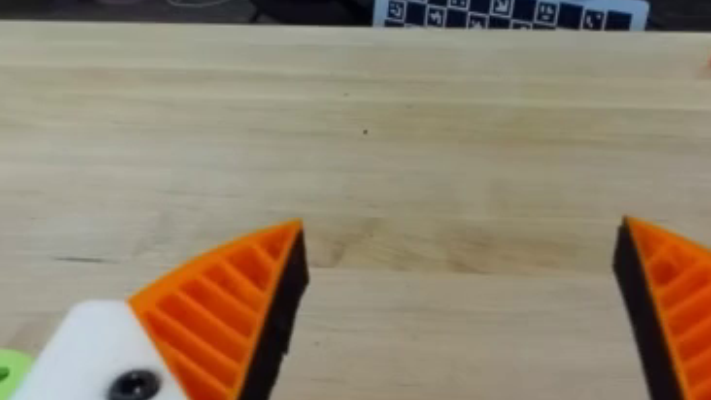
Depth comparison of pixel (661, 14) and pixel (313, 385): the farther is pixel (661, 14).
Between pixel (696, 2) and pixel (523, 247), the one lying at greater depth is pixel (696, 2).
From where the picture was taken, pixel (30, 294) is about 16.6in away.
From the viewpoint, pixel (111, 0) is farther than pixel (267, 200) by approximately 103.7in.
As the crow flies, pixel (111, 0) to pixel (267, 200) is 115.0in.
